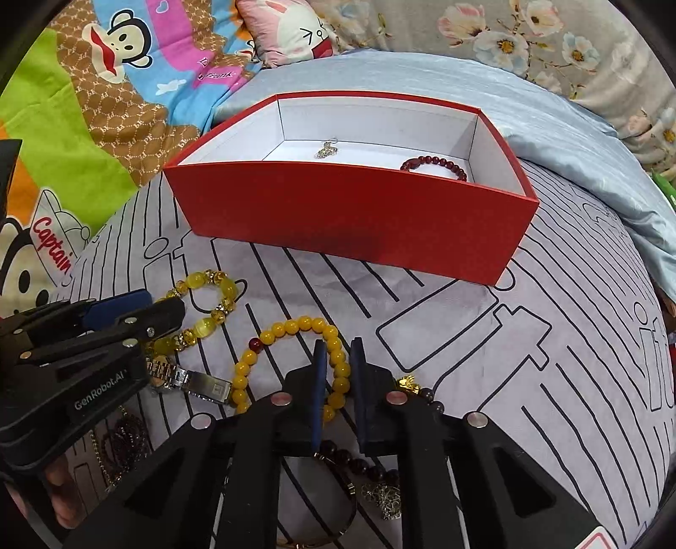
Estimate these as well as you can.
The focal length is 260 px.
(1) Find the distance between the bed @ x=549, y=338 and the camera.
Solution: Depth: 11.9 cm.
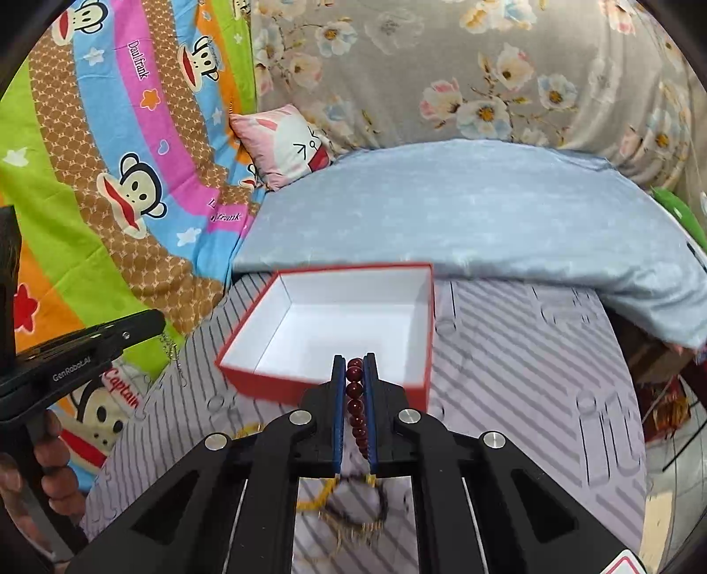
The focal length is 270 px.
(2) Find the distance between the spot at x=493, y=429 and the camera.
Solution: Depth: 21.7 cm.
